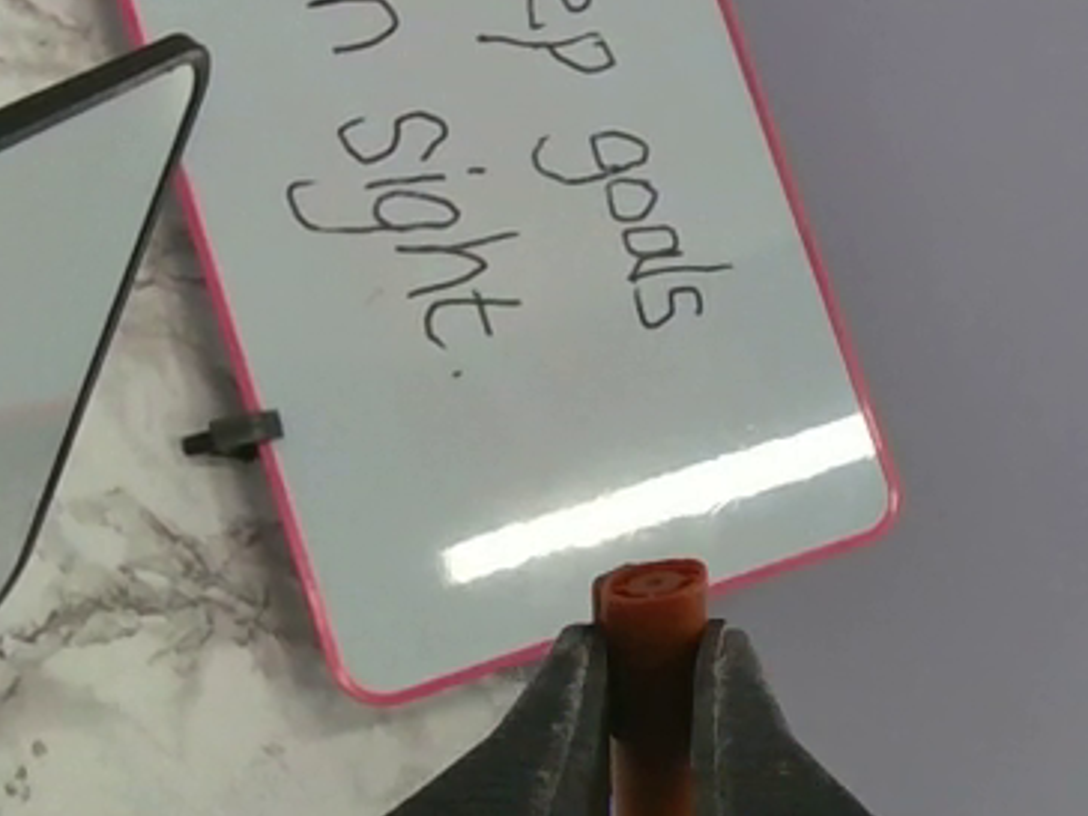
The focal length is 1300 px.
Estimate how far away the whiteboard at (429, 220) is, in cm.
65.4
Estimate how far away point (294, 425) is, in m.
0.578
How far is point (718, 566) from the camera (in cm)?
63.5
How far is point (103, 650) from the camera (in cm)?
48.4
